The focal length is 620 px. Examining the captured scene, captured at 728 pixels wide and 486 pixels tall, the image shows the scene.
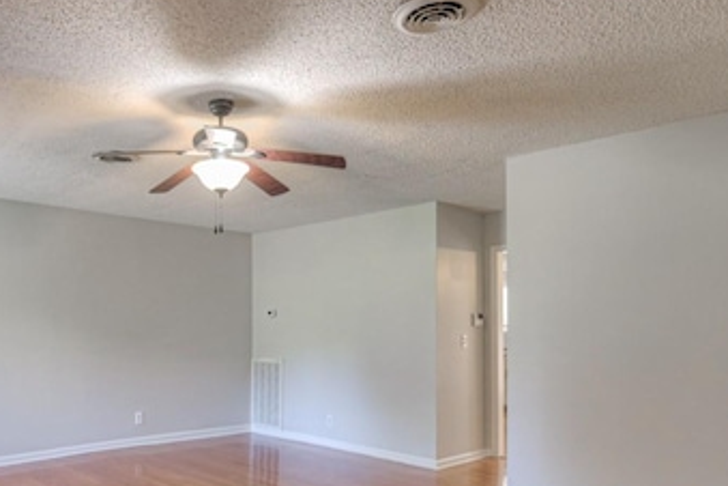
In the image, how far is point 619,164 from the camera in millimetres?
4033

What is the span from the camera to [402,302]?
590 centimetres

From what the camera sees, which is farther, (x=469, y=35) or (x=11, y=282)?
(x=11, y=282)

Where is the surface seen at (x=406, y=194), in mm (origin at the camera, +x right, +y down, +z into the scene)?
(316, -376, 5463)

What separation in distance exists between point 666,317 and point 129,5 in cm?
319

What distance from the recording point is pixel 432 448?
18.1 feet

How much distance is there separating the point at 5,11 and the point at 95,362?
13.7 ft

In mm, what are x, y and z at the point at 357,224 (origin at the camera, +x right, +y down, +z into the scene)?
(-106, -154, 6353)

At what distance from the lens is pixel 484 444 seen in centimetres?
610

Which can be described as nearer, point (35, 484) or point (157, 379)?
point (35, 484)

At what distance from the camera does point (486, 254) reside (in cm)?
637

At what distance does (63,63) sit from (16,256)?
10.6 feet

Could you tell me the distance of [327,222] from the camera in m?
6.61

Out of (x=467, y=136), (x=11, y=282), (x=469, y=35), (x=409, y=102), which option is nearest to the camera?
(x=469, y=35)

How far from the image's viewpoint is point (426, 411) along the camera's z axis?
559 cm

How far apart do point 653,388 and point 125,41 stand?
10.8 ft

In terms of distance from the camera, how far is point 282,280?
694 cm

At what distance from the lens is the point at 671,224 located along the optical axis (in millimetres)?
3823

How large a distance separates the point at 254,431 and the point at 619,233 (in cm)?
457

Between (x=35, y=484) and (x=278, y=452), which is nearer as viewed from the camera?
(x=35, y=484)

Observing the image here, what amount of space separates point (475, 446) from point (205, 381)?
2893 mm

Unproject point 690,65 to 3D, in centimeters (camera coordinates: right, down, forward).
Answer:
(134, -72, 307)

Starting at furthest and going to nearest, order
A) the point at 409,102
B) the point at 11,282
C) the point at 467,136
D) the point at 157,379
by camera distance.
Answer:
the point at 157,379 > the point at 11,282 > the point at 467,136 > the point at 409,102
